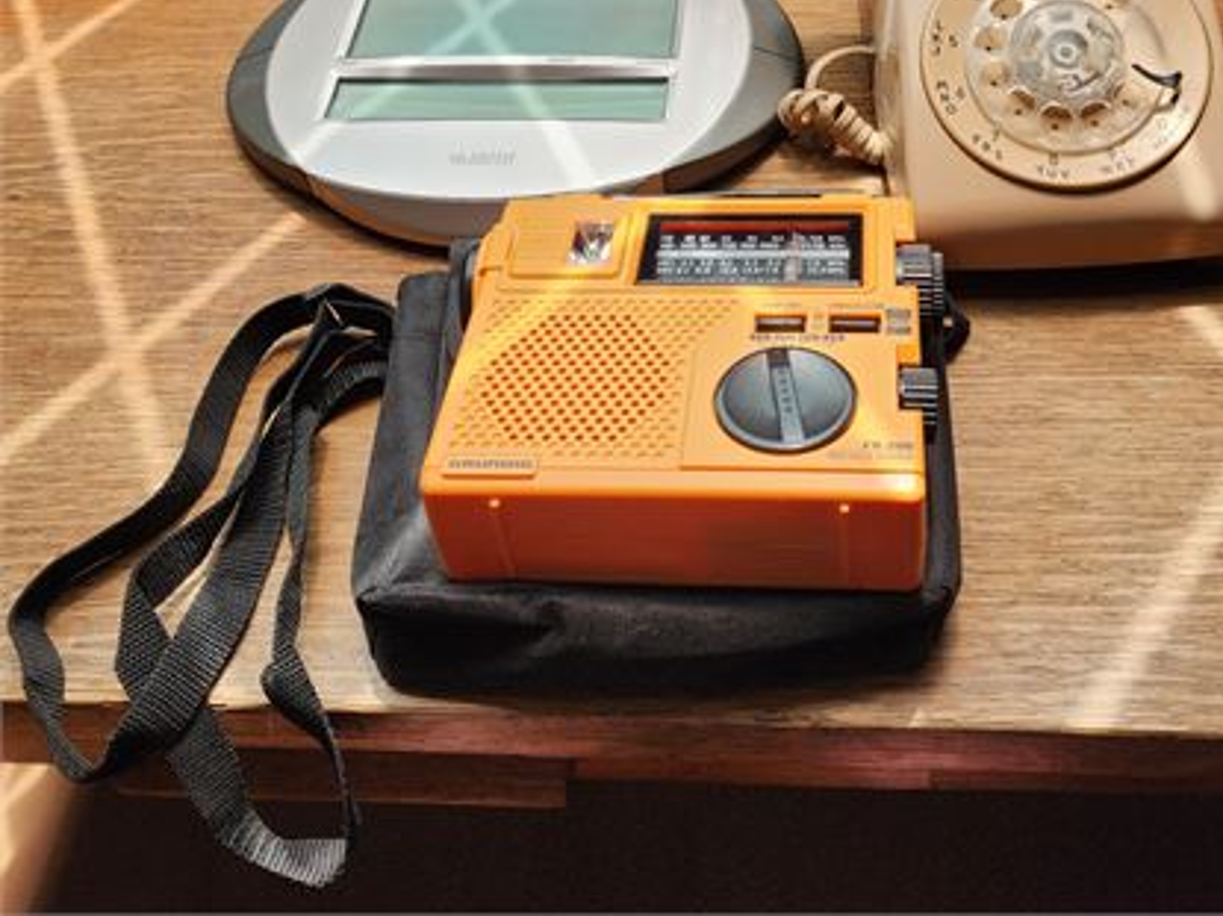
Prompt: Determine the distance from the beige rotary phone at (1047, 13) to the black carrying case at (408, 572).
1: 24.8 cm
2: 35.3 cm
3: 50.3 cm
Response: 2

Prompt: How far away does the orange portable radio sit from the point where this was shot?
1: 40.9 cm
2: 89.0 cm
Response: 2

Prompt: how far pixel (861, 122) from the orange portable radio at (694, 396)
1: 72.2 cm
2: 129.9 cm
3: 40.1 cm
4: 22.3 cm
Response: 4

Prompt: For pixel (181, 145) and the black carrying case at (408, 572), which is farther from the camera?
1: pixel (181, 145)
2: the black carrying case at (408, 572)
Response: 1

